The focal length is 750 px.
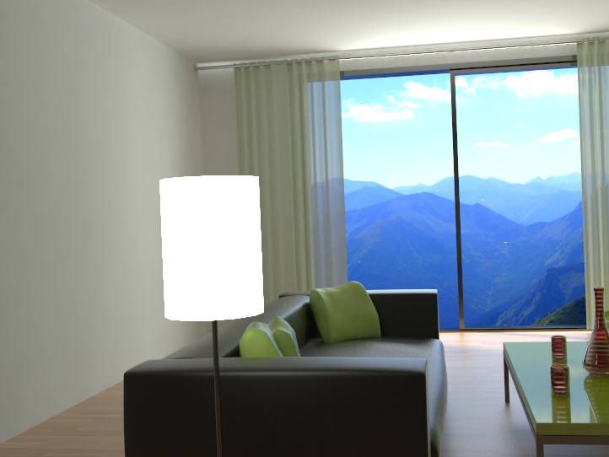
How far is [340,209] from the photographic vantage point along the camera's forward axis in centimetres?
693

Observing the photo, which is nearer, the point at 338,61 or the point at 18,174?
the point at 18,174

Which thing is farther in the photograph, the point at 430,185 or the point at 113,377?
the point at 430,185

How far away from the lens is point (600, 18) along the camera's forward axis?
5.98m

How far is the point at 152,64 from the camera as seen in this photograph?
613cm

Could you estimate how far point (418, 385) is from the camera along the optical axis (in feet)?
7.68

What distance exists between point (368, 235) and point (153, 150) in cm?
738

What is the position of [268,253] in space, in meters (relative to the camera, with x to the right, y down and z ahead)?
(-0.34, 0.23, 7.06)

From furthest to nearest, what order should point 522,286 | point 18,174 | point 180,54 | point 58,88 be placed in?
point 522,286 → point 180,54 → point 58,88 → point 18,174

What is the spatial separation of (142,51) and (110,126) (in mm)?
897

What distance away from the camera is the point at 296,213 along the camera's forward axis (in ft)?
23.1

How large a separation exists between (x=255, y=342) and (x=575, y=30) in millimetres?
4902

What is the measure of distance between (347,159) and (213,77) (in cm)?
599

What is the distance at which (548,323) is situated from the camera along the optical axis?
41.3 ft

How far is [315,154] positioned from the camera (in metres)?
6.96

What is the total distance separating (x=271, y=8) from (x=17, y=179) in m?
2.25

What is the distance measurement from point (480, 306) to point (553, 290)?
1.26 meters

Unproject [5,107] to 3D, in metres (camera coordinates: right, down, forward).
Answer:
(-1.62, -0.65, 4.10)

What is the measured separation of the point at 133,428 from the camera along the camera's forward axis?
2.51 m

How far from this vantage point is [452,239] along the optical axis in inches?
510

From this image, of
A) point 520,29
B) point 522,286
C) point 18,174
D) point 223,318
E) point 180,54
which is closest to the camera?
point 223,318

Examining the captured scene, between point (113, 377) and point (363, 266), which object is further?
point (363, 266)

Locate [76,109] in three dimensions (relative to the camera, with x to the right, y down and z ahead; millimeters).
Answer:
(-1468, -769, 4866)
